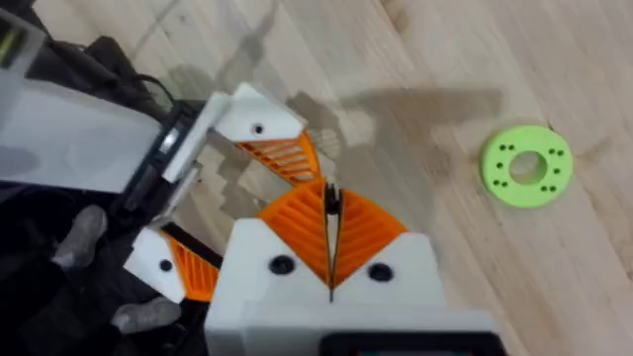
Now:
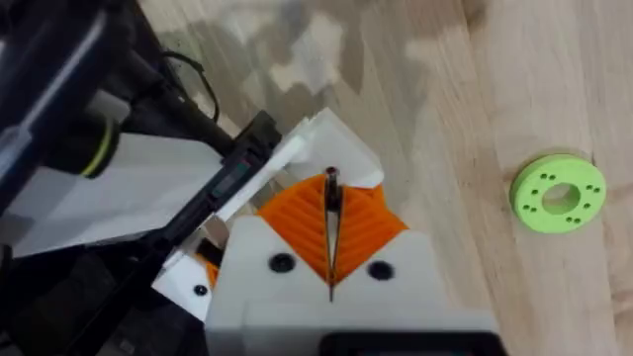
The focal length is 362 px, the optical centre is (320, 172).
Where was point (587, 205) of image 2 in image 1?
[556, 170]
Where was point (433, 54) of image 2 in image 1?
[372, 57]
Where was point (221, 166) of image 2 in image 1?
[158, 130]
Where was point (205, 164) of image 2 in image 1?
[139, 122]
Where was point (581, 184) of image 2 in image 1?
[542, 150]
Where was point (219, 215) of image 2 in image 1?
[165, 176]
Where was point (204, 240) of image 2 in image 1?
[165, 222]
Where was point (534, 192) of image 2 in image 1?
[499, 165]
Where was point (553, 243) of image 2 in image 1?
[541, 221]
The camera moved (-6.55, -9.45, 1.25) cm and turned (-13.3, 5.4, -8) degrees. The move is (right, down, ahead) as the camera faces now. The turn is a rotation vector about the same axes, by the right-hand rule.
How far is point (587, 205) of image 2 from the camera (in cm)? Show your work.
In image 1: (556, 170)
Lens distortion: small
Corrected for the turn = (556, 170) rotated by (13.3, -5.4, 8) degrees = (518, 117)
Parallax in y = 117 - 205 = -88 px
Pixels from centre = 117 - 172 = -55 px
Depth = (focal length * move down - pixels from centre * move ahead) / parallax = (362 * (-9.45) - (-55) * 1.25) / (-88) = (-3420.9 - (-68.75)) / (-88) = -3352.15 / (-88) = 38.1 cm
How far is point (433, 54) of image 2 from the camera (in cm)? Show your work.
In image 1: (372, 57)
Lens distortion: small
Corrected for the turn = (372, 57) rotated by (13.3, -5.4, 8) degrees = (364, -35)
Parallax in y = -35 - 54 = -89 px
Pixels from centre = -35 - 172 = -207 px
Depth = (focal length * move down - pixels from centre * move ahead) / parallax = (362 * (-9.45) - (-207) * 1.25) / (-89) = (-3420.9 - (-258.75)) / (-89) = -3162.15 / (-89) = 35.5 cm
